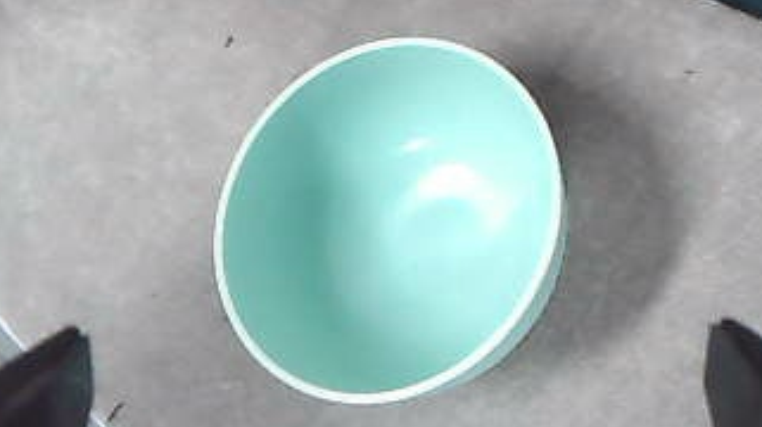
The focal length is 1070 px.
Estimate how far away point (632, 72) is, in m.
0.38
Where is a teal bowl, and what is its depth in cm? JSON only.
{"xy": [392, 198], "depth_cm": 38.0}
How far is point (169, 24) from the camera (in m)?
0.48
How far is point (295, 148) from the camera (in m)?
0.35
